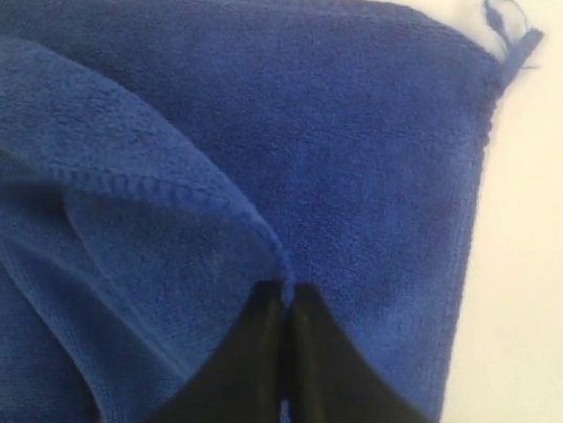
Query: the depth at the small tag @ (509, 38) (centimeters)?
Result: 17.6 cm
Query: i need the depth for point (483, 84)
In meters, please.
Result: 0.177 m
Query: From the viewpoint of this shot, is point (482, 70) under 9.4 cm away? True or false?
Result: false
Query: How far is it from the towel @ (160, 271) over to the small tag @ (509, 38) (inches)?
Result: 5.6 in
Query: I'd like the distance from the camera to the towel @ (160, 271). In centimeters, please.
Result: 16.3 cm
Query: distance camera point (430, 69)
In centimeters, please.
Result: 17.9 cm
